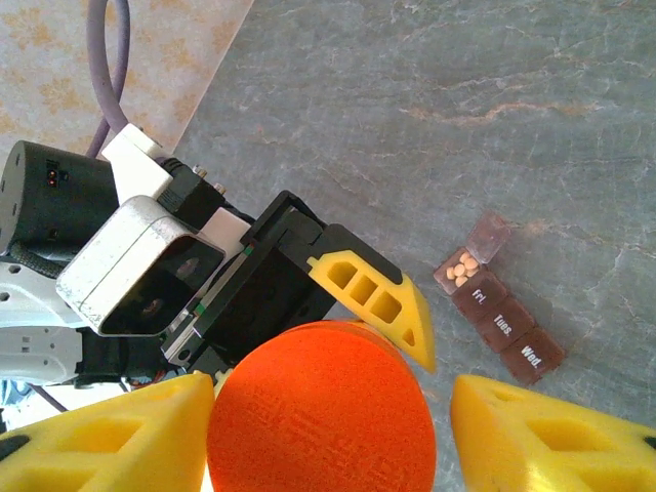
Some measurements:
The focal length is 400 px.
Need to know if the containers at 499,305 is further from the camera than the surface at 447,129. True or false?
False
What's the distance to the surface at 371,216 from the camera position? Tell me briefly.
The surface at 371,216 appears at a camera distance of 16.6 inches.
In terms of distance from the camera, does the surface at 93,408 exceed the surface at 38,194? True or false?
False
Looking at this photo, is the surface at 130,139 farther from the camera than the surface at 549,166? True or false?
False
